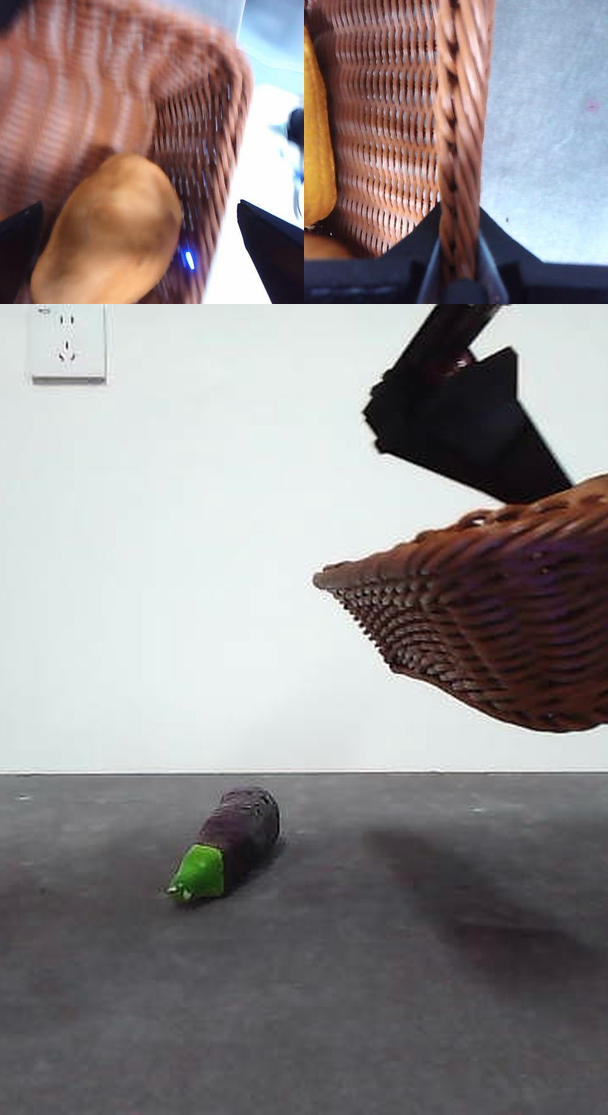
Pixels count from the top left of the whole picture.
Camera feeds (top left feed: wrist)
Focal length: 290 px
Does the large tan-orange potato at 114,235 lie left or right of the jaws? left
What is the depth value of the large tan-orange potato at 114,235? approximately 14.2 centimeters
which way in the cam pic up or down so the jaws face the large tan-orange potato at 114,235 down
